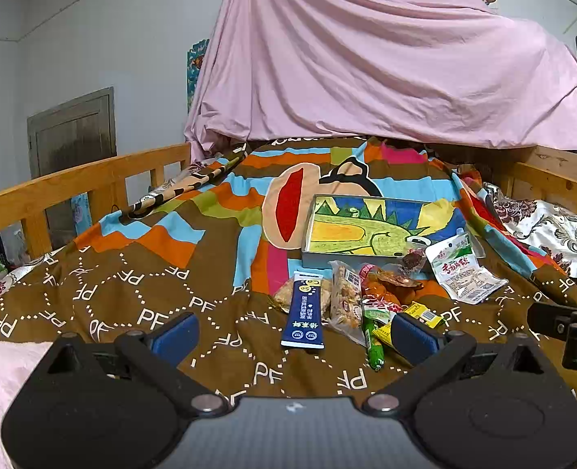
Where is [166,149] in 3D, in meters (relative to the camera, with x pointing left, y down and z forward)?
(0.362, -0.252, 0.815)

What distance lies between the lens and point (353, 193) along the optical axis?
75.4 centimetres

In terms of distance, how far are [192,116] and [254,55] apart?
0.35m

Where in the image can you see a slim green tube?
(371, 340)

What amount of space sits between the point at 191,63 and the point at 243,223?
101.7 cm

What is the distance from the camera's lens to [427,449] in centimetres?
4.1

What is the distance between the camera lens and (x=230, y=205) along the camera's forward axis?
694 millimetres

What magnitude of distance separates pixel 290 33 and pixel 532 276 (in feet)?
3.62

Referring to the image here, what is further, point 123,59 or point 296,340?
point 123,59

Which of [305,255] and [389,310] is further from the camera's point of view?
[305,255]

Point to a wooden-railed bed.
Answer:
(70,188)

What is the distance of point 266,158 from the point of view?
88.1 cm

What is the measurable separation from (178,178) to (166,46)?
87.5cm

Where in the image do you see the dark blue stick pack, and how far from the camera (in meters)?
(304, 312), 0.354 meters

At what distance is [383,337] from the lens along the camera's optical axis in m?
0.32

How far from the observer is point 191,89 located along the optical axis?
1221 millimetres

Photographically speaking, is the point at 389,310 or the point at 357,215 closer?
the point at 389,310

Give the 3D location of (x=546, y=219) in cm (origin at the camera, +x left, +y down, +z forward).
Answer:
(-57.2, -3.8, 48.6)

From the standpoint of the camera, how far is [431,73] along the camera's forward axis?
0.77 m

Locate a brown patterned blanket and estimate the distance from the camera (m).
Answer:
(131, 285), 0.337 m

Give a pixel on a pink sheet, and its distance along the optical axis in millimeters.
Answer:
(375,62), 845 millimeters

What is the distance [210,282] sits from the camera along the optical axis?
0.42 meters
